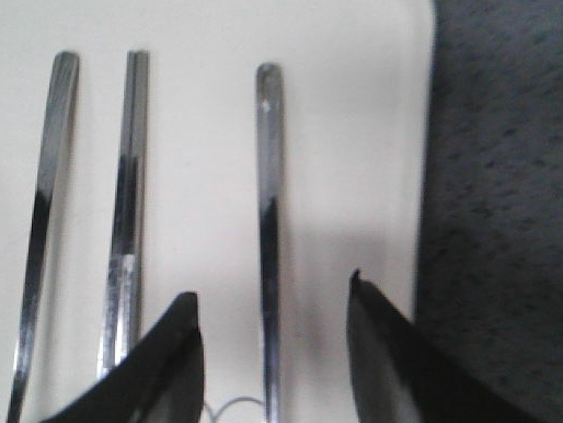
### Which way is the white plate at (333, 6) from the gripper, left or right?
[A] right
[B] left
[A] right

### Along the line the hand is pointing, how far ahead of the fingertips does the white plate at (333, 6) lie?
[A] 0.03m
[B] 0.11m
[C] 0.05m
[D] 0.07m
[B] 0.11m

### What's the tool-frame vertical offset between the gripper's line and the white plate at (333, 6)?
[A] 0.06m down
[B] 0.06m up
[B] 0.06m up

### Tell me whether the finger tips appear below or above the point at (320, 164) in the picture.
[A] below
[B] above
[A] below

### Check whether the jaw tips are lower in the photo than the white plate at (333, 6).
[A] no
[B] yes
[B] yes

